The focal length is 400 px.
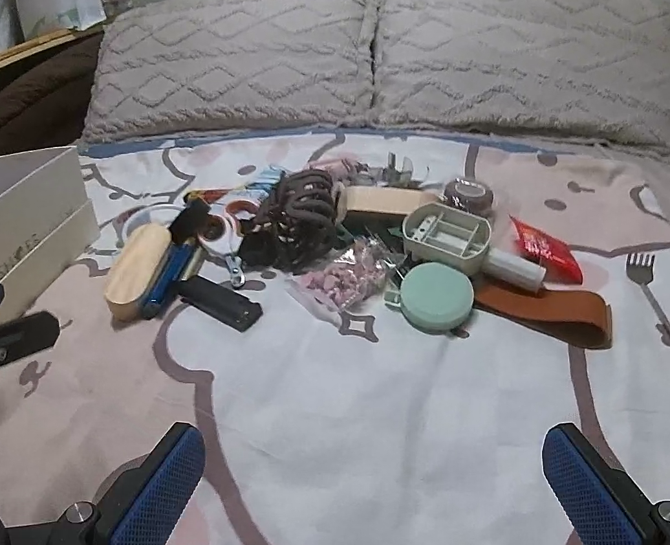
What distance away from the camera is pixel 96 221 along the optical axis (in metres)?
0.421

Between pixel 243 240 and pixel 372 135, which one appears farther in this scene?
pixel 372 135

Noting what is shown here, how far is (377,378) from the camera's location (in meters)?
0.218

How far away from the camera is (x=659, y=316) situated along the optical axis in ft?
0.715

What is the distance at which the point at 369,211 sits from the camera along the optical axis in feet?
1.035

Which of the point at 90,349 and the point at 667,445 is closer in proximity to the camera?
the point at 667,445

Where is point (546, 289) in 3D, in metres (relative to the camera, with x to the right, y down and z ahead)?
(0.151, 0.010, 0.258)

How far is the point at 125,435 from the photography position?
0.638 ft

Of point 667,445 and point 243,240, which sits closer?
point 667,445

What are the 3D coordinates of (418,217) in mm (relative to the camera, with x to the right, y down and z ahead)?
(63, -42, 297)

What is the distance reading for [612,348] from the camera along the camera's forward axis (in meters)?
0.206

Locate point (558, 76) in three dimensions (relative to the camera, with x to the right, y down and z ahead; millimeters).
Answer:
(381, -360, 567)

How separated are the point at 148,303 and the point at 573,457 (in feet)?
0.924

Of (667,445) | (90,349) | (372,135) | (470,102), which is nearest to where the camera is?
(667,445)

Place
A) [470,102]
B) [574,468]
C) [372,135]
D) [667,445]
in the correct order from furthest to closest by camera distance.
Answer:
1. [470,102]
2. [372,135]
3. [667,445]
4. [574,468]

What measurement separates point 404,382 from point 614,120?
2.132ft

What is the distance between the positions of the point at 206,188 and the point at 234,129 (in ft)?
0.968

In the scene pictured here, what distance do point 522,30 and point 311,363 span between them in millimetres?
712

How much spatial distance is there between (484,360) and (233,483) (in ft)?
0.510

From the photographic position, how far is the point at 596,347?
210 millimetres

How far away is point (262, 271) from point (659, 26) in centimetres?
87.9

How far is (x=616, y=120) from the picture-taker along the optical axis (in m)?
0.541

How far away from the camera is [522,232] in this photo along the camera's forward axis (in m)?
0.286
